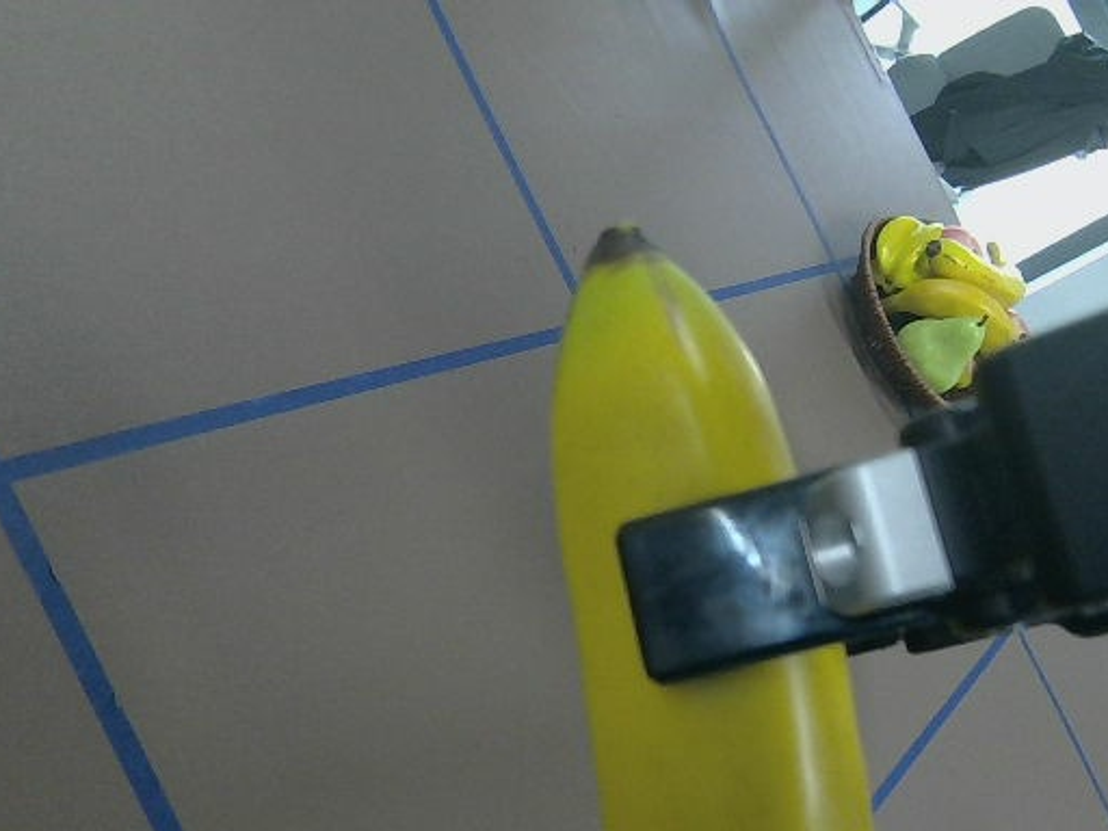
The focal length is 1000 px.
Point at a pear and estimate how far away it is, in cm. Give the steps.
Location: (938, 345)
Endpoints: (941, 319), (941, 392)
Apparent span = 392 - 319 = 73 px
True span ≈ 7.0 cm
Distance from the camera = focal length · true span / apparent span = 1000 · 7.0 / 73 = 95.9 cm
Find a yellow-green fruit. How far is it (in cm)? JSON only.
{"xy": [730, 773], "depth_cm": 13.3}
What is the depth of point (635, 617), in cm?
12.8
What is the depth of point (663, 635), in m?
0.126
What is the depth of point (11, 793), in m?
0.366
